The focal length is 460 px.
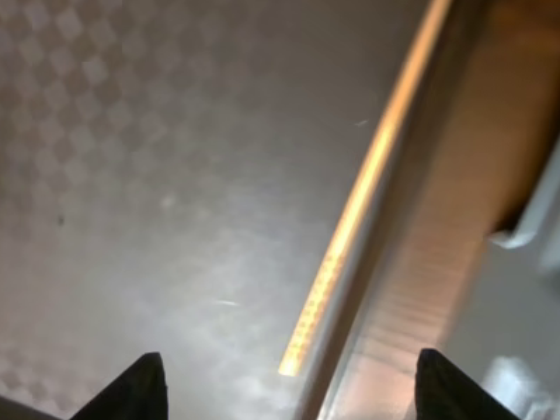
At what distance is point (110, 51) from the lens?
0.227 metres

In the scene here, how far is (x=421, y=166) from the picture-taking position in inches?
8.31

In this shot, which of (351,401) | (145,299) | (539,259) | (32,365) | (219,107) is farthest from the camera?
(32,365)

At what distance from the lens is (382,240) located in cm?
22.1

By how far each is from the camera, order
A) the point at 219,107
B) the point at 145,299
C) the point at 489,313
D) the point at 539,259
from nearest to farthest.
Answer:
1. the point at 539,259
2. the point at 489,313
3. the point at 219,107
4. the point at 145,299

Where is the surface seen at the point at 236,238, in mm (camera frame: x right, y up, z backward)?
(-22, -15, -235)

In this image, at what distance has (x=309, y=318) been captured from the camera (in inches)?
9.28

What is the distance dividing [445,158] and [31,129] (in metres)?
0.210

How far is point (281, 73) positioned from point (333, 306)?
0.118 metres

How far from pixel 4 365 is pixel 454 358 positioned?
260 mm

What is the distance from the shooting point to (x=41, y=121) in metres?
0.241

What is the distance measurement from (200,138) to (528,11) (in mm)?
158

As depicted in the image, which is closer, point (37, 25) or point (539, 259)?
point (539, 259)

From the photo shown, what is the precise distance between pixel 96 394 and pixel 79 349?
30mm

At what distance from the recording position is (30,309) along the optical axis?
0.267 metres

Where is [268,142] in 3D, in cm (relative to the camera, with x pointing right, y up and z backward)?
(-0.5, 3.2, -22.2)

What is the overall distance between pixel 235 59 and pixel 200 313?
0.133 m

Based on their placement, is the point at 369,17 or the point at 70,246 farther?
the point at 70,246

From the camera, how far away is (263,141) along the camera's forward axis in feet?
0.729

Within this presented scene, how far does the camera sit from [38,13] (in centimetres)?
22.9

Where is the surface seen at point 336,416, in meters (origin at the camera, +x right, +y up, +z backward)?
(0.031, -0.113, -0.244)

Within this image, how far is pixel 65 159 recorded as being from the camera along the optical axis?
0.243 meters

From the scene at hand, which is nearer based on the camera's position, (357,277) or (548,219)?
(548,219)
